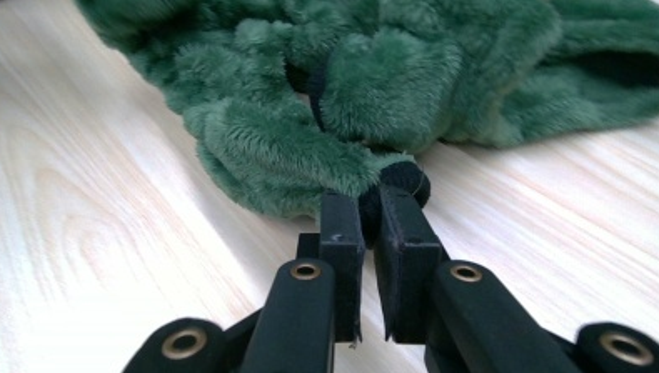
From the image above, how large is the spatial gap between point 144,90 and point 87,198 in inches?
2.83

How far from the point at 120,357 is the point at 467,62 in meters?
0.166

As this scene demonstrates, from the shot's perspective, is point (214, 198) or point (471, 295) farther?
point (214, 198)

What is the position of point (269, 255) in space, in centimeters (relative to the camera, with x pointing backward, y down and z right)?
(-14.7, 2.8, -2.4)

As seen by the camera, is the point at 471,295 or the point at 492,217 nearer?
the point at 471,295

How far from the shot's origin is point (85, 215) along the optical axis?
162 mm

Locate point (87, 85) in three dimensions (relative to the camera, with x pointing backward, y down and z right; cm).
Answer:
(-21.1, -5.9, -14.2)

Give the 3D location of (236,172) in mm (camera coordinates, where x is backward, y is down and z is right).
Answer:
(-125, -5, -32)

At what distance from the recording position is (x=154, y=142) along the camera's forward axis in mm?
183

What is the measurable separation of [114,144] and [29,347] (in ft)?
0.317

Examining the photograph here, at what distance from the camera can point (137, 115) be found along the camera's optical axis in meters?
0.194

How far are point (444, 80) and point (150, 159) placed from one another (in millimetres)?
140

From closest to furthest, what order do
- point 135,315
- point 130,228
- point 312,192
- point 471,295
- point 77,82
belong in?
point 471,295, point 312,192, point 135,315, point 130,228, point 77,82

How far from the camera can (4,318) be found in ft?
0.456

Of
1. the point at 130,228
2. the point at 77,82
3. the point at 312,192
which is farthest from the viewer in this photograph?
the point at 77,82

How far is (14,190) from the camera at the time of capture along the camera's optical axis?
17.3cm

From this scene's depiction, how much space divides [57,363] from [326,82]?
141mm

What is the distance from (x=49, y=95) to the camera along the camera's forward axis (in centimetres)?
20.9

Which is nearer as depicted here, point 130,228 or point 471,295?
point 471,295

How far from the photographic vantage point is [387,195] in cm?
9.2

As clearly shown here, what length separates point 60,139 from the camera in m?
0.189

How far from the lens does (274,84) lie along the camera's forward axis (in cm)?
13.9

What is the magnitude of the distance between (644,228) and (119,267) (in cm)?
21.3
